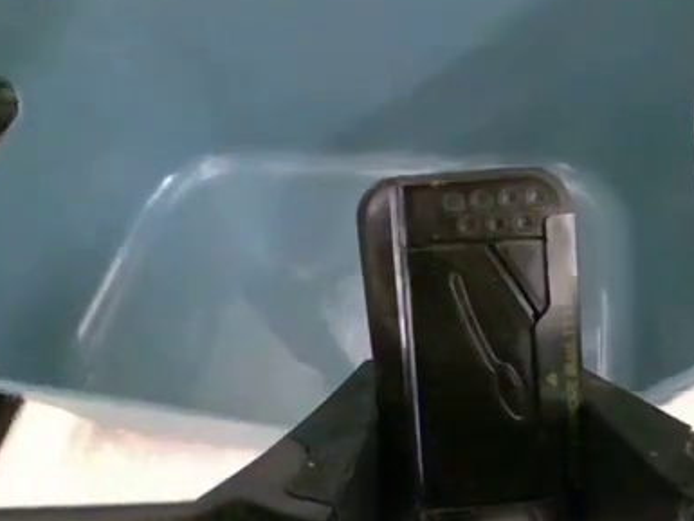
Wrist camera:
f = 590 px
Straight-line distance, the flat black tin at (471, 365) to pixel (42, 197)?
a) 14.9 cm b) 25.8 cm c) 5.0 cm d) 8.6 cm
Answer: b
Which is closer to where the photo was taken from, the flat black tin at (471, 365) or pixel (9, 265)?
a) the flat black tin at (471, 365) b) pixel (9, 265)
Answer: a
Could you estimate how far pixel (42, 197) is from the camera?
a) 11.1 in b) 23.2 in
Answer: a
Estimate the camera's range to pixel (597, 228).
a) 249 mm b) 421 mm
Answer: a
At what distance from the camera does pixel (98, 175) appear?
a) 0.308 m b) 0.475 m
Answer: a
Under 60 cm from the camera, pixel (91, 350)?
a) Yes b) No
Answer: a
